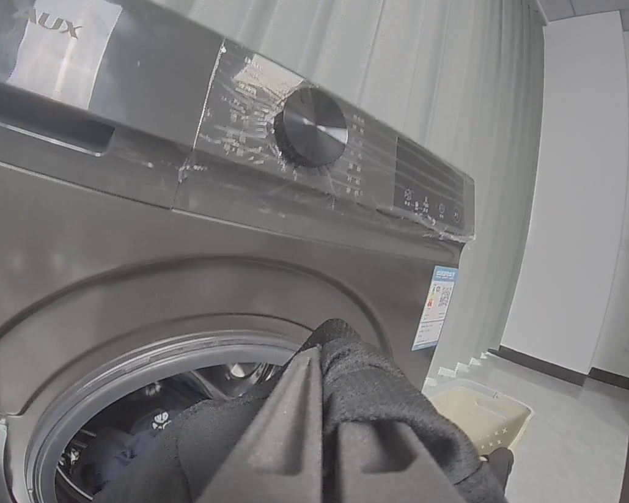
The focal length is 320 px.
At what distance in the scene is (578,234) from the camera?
186.3 cm

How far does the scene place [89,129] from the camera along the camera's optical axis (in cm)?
14.6

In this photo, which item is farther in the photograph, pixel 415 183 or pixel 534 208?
pixel 534 208

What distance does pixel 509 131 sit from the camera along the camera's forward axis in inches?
65.14

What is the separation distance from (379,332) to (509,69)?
2060mm

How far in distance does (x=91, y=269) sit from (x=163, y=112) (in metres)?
0.104

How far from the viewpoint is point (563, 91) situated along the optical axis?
74.80 inches

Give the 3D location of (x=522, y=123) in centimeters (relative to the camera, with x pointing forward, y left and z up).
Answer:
(178.8, -143.4, 81.9)

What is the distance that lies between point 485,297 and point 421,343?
1.736m

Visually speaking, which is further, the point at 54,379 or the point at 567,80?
the point at 567,80

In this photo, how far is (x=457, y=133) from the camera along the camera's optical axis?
1.280m

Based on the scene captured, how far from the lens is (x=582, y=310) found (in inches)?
71.84

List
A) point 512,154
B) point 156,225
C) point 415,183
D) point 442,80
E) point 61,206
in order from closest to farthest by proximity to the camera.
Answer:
point 61,206 < point 156,225 < point 415,183 < point 442,80 < point 512,154

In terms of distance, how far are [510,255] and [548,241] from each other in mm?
372

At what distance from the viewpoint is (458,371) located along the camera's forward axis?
6.101 ft

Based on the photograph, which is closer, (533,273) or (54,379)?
(54,379)

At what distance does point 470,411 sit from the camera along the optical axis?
35.17 inches

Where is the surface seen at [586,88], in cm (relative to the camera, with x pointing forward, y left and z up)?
(176.8, -216.0, 116.4)

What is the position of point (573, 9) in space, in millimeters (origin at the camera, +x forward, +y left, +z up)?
(1688, -2252, 1939)

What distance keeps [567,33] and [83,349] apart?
134.14 inches

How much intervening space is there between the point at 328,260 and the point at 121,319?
0.541ft

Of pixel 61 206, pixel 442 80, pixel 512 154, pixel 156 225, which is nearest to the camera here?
pixel 61 206

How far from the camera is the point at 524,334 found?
2106mm
